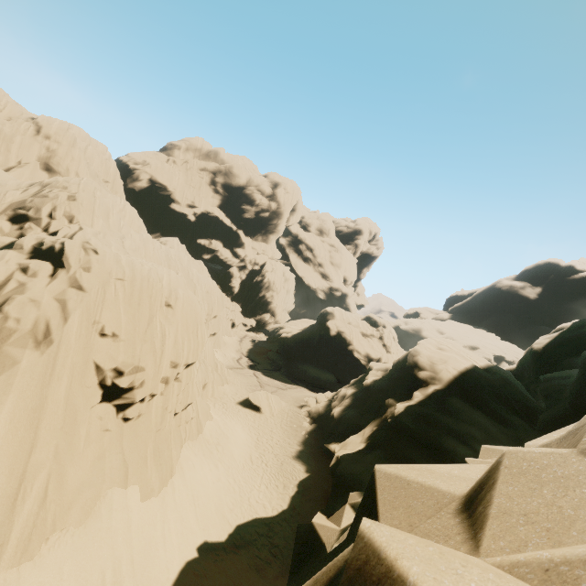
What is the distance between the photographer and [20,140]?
106ft

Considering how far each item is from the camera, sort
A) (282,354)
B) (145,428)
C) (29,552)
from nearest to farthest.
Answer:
1. (29,552)
2. (145,428)
3. (282,354)

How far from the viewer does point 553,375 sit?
844 inches

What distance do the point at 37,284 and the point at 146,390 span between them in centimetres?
687

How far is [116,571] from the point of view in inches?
381

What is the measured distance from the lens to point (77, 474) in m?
11.0

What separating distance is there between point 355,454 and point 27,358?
17.3 metres

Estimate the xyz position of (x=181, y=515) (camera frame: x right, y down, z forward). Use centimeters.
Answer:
(-500, 998, 1316)

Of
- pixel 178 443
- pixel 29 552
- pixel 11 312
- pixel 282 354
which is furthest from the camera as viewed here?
pixel 282 354

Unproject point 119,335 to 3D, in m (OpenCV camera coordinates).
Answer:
(-8.35, 2.05, 14.09)

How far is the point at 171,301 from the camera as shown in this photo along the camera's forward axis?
17391 millimetres

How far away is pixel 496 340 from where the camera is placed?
250ft

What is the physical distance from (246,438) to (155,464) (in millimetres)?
10912

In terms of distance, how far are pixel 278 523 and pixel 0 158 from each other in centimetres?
4301

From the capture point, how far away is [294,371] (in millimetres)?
42938

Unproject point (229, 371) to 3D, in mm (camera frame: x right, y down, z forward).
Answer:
(-7724, 9502, 35562)

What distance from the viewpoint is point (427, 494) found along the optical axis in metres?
1.42

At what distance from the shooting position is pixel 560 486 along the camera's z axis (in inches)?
40.4

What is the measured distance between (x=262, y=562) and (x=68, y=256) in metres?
17.4

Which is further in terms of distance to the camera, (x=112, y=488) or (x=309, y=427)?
(x=309, y=427)

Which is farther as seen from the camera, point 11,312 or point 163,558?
point 11,312

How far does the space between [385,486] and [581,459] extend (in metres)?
0.86

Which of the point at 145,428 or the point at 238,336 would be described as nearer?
the point at 145,428
